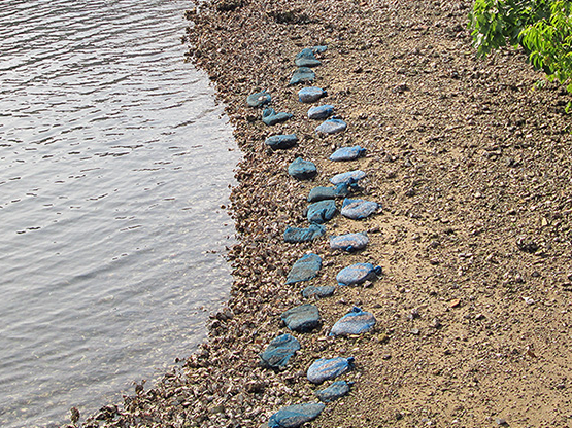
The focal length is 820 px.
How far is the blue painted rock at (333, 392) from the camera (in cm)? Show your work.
Edges: (318, 399), (348, 384)
Actual size ≈ 34.9 cm
Size in the image = √((348 − 318)² + (399 − 384)²) = 34 px
Distance = focal length × actual size / size in the image = 820 × 34.9 / 34 = 841.7 cm
